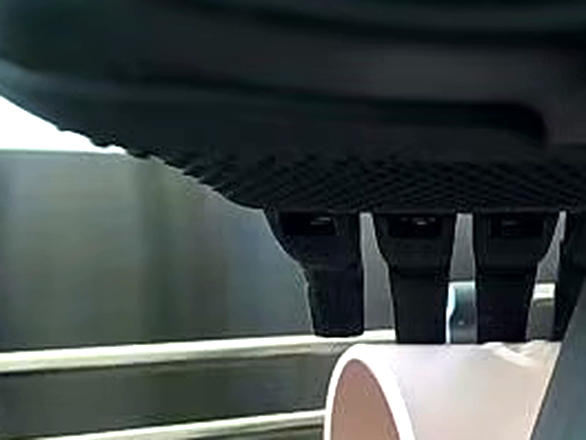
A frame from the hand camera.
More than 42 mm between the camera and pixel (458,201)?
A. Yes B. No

A. Yes

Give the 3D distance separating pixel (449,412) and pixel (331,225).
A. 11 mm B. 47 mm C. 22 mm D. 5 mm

B. 47 mm

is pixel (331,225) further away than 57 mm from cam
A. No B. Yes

B. Yes

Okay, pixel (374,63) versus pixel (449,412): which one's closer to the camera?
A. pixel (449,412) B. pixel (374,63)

B. pixel (374,63)

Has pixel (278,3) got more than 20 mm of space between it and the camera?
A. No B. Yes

B. Yes

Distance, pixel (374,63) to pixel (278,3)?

8 mm

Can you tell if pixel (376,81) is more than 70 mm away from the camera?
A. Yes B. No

B. No

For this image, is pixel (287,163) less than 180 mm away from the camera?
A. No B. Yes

B. Yes

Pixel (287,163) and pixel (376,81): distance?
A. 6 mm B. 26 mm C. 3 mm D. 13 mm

B. 26 mm

